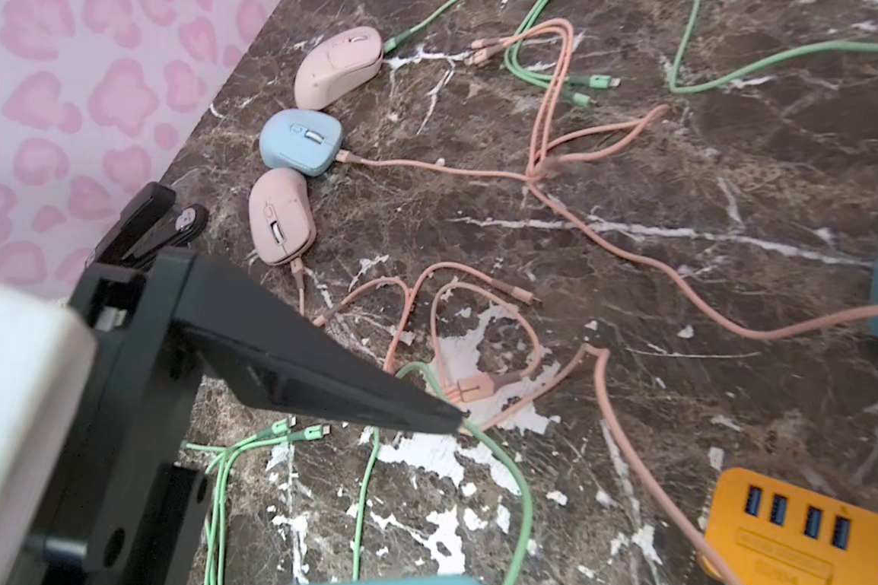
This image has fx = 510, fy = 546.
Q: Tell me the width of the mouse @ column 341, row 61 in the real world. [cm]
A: 5.4 cm
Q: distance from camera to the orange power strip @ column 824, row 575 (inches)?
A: 8.6 in
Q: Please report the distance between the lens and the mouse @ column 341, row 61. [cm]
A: 52.2 cm
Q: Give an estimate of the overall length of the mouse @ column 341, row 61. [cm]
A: 10.3 cm
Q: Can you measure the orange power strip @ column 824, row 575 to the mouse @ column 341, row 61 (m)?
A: 0.505 m
